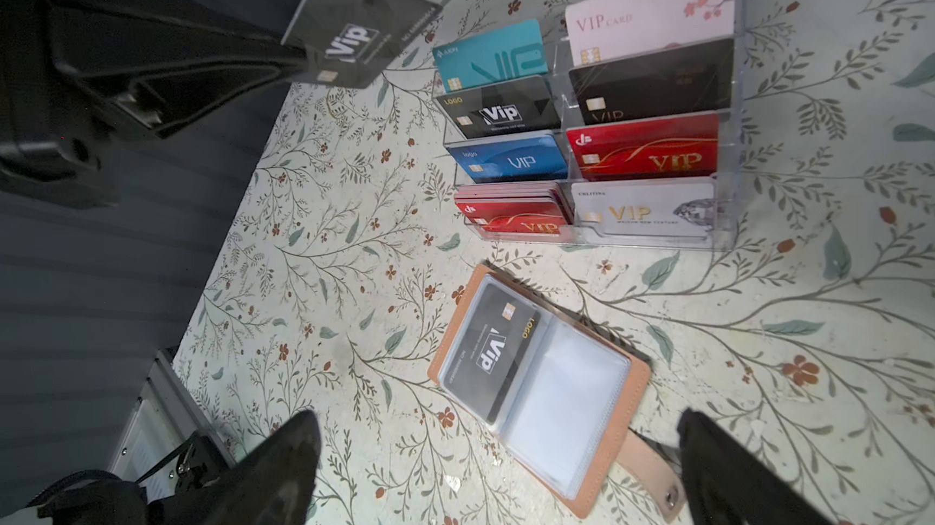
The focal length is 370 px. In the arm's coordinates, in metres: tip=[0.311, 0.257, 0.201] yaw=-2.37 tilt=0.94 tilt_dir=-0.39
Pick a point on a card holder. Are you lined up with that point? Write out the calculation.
Card holder: pixel (638, 373)
Spot straight below the gripper: (626, 396)
Gap right in the picture: about 0.010 m
Gap up in the picture: about 0.014 m
Picture right, in the arm's axes = (cos(yaw), sin(yaw)) = (cos(-2.37), sin(-2.37)) = (-0.717, -0.697)
Picture up, in the arm's axes = (-sin(yaw), cos(yaw)) = (0.697, -0.717)
Move = gap right * picture right + gap up * picture up = 0.010 * (-0.717, -0.697) + 0.014 * (0.697, -0.717) = (0.003, -0.017) m
New position = tip + move = (0.311, 0.257) + (0.003, -0.017) = (0.314, 0.240) m
Distance to move = sqrt(0.003^2 + (-0.017)^2) = 0.017 m
Lined up (within 0.02 m)? 0.017 < 0.02, so yes
